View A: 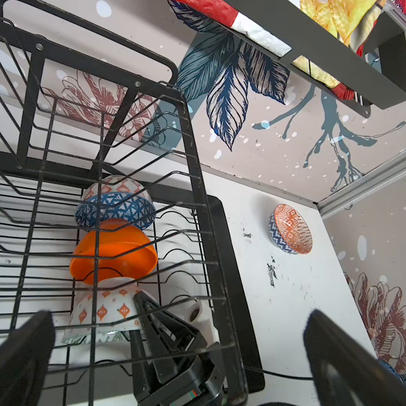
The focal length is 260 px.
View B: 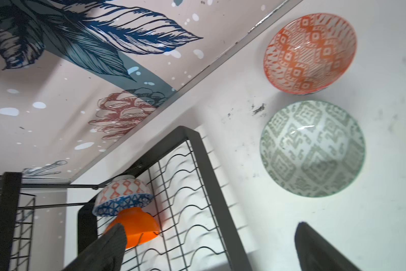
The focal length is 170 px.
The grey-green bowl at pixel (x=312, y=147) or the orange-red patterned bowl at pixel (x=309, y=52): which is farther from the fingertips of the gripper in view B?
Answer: the orange-red patterned bowl
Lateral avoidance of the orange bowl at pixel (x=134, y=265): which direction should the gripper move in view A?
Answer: right
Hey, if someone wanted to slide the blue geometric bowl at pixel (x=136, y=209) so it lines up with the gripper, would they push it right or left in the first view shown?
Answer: right
